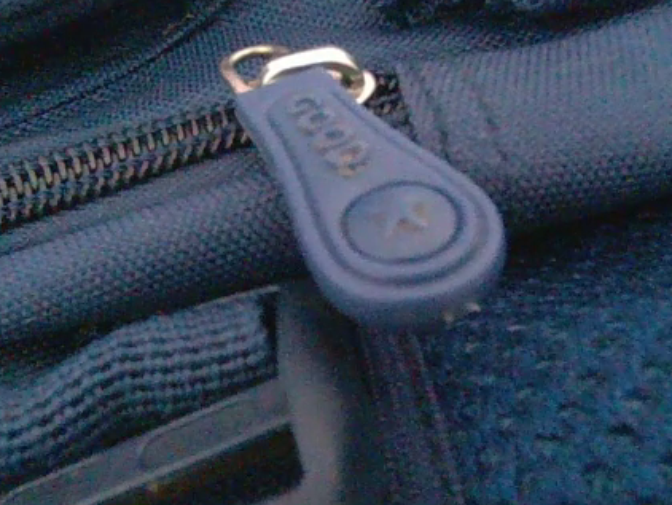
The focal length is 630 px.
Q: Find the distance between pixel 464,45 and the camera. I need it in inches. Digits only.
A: 3.6
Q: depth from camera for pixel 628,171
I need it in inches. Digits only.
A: 2.9
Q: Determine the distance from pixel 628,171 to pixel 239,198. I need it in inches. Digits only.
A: 1.8
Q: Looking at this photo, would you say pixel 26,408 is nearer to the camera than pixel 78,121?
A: Yes.
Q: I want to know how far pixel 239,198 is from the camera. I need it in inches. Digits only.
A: 2.8
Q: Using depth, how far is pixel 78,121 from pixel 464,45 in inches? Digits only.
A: 2.2
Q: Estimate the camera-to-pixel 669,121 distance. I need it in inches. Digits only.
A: 2.9
